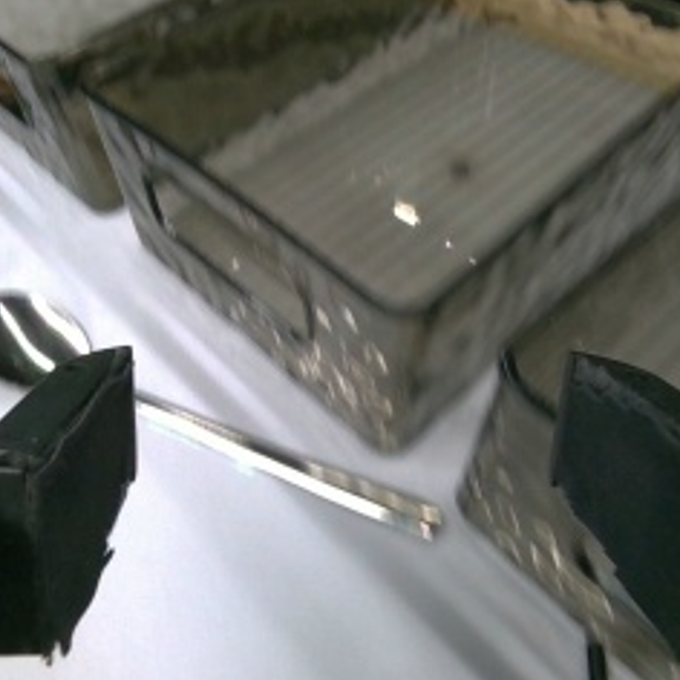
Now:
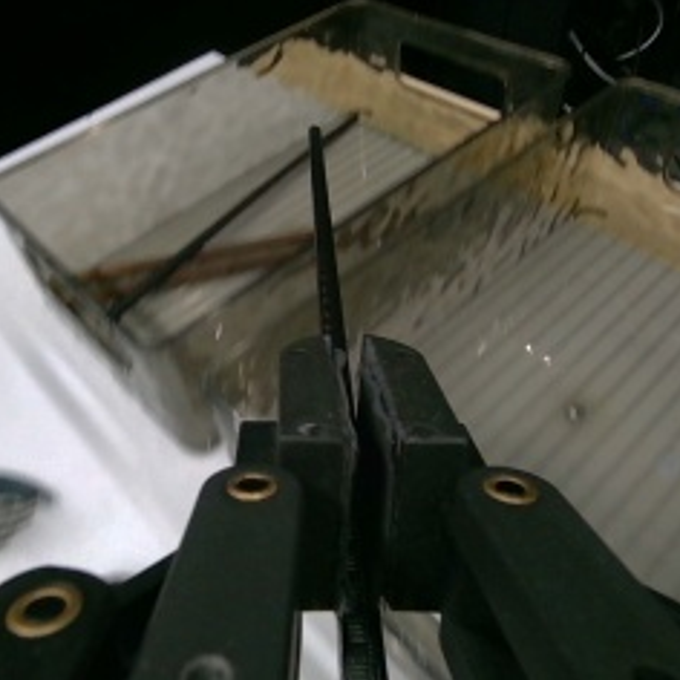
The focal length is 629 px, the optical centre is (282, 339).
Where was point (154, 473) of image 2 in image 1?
[59, 230]
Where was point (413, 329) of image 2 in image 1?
[317, 106]
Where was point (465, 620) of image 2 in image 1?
on the gripper
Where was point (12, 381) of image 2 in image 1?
out of view
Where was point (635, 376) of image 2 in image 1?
[526, 143]
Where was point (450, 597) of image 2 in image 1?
on the gripper
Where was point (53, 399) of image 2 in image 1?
out of view
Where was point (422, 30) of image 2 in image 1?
out of view
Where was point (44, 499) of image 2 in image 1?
out of view
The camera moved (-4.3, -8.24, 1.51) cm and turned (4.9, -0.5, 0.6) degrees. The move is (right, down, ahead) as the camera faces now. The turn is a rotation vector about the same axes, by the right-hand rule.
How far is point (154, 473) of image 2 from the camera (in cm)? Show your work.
In image 1: (59, 230)
Lens distortion: small
With the camera's turn undone = (59, 230) rotated by (-4.9, 0.5, -0.6) degrees = (67, 287)
Shift in y = 287 - 473 = -186 px
Pixels from centre = 287 - 339 = -52 px
Depth = (focal length * move down - pixels from centre * move ahead) / shift = (629 * (-8.24) - (-52) * 1.51) / (-186) = (-5182.96 - (-78.52)) / (-186) = -5104.44 / (-186) = 27.4 cm
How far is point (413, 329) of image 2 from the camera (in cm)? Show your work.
In image 1: (317, 106)
Lens distortion: small
With the camera's turn undone = (317, 106) rotated by (-4.9, 0.5, -0.6) degrees = (319, 165)
Shift in y = 165 - 329 = -164 px
Pixels from centre = 165 - 339 = -174 px
Depth = (focal length * move down - pixels from centre * move ahead) / shift = (629 * (-8.24) - (-174) * 1.51) / (-164) = (-5182.96 - (-262.74)) / (-164) = -4920.22 / (-164) = 30.0 cm
